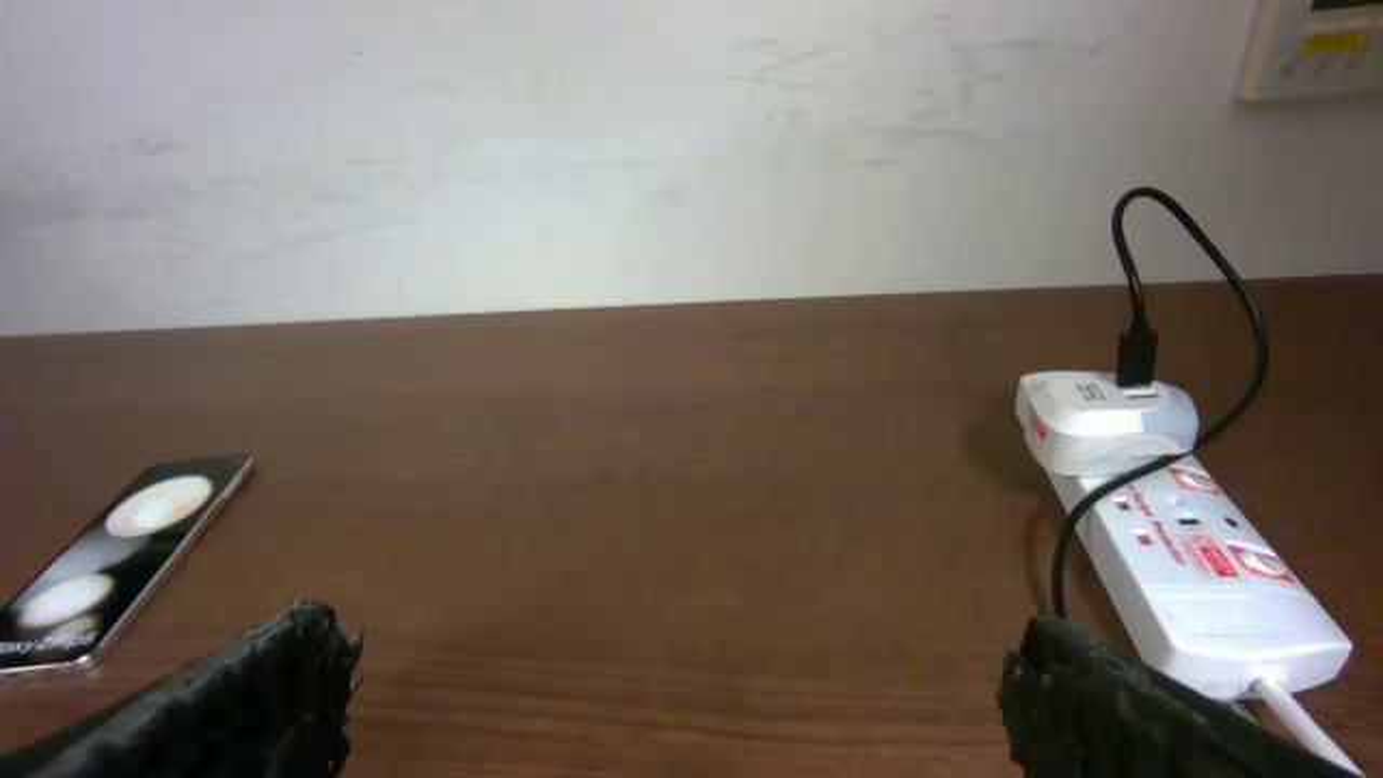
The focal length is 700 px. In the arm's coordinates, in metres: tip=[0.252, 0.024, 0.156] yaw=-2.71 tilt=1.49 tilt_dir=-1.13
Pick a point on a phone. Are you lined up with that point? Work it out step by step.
Phone: pixel (65, 619)
Going straight down, the gripper lands: below the picture
Gap right in the picture ≈ -0.324 m
Gap up in the picture ≈ 0.176 m
Picture right, in the arm's axes = (cos(yaw), sin(yaw)) = (cos(-2.71), sin(-2.71)) = (-0.908, -0.418)
Picture up, in the arm's axes = (-sin(yaw), cos(yaw)) = (0.418, -0.908)
Move = gap right × picture right + gap up × picture up = -0.324 × (-0.908, -0.418) + 0.176 × (0.418, -0.908) = (0.368, -0.024) m
New position = tip + move = (0.252, 0.024) + (0.368, -0.024) = (0.620, 0.000) m
Length of the move = √(0.368² + (-0.024)²) = 0.369 m
Lined up (within 0.02 m)? 0.369 ≥ 0.02, so no
